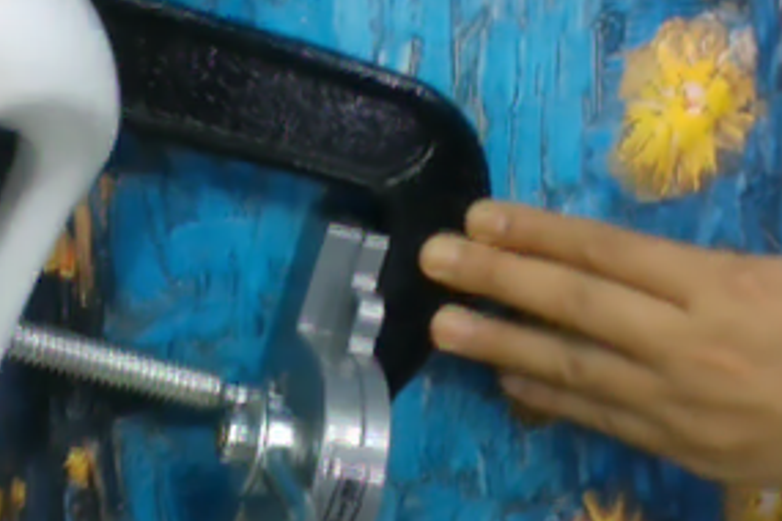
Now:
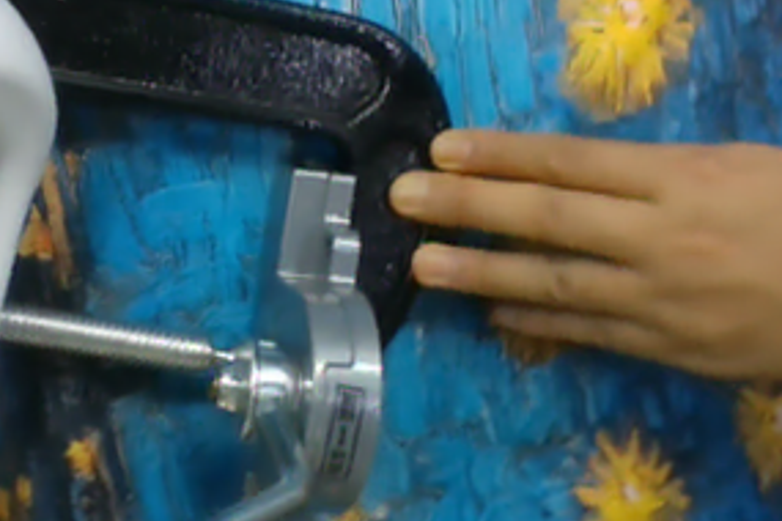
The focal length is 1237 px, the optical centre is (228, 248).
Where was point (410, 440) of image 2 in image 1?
[402, 483]
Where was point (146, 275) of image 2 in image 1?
[166, 302]
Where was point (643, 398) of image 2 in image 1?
[635, 467]
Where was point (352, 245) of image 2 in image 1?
[376, 312]
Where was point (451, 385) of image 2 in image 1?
[451, 435]
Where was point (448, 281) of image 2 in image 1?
[463, 345]
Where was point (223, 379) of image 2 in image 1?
[232, 430]
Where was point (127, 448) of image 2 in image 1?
[124, 462]
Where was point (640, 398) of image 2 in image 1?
[633, 467]
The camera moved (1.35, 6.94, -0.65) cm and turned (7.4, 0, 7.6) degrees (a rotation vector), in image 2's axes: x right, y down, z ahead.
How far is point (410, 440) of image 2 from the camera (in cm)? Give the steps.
In image 1: (402, 483)
Lens distortion: small
With the camera's turn undone = (402, 483) rotated by (-7.4, 0, -7.6) degrees = (449, 627)
Shift in y = 627 - 440 = 187 px
Pixels from centre = 627 - 248 = 379 px
Depth = (focal length × move down - pixels from centre × move ahead) / shift = (1237 × 6.94 - 379 × (-0.65)) / 187 = (8584.78 - (-246.35)) / 187 = 8831.13 / 187 = 47.2 cm
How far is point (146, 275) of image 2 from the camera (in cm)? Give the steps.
In image 1: (166, 302)
Lens distortion: small
With the camera's turn undone = (166, 302) rotated by (-7.4, 0, -7.6) degrees = (184, 471)
Shift in y = 471 - 275 = 196 px
Pixels from centre = 471 - 248 = 223 px
Depth = (focal length × move down - pixels from centre × move ahead) / shift = (1237 × 6.94 - 223 × (-0.65)) / 196 = (8584.78 - (-144.95)) / 196 = 8729.73 / 196 = 44.5 cm
